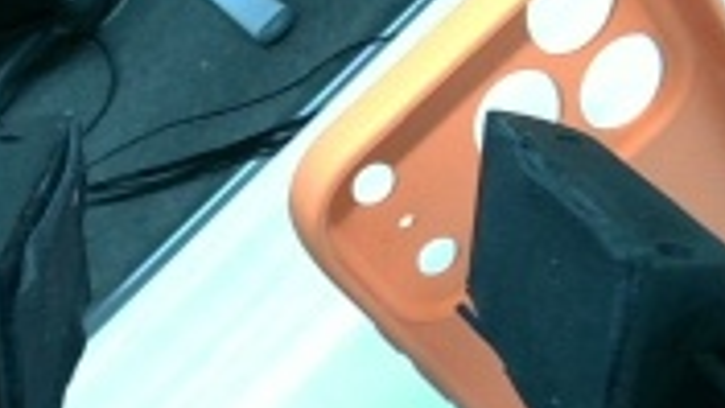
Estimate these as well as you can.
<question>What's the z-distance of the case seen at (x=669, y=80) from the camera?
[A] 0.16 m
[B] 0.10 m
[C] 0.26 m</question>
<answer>[A]</answer>
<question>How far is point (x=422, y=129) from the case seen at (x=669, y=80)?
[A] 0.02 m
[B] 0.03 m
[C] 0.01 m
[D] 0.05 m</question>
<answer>[D]</answer>
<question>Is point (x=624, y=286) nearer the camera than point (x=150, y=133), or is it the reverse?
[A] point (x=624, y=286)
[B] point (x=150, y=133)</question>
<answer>[A]</answer>
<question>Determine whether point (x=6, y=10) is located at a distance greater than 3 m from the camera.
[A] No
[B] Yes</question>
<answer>[A]</answer>
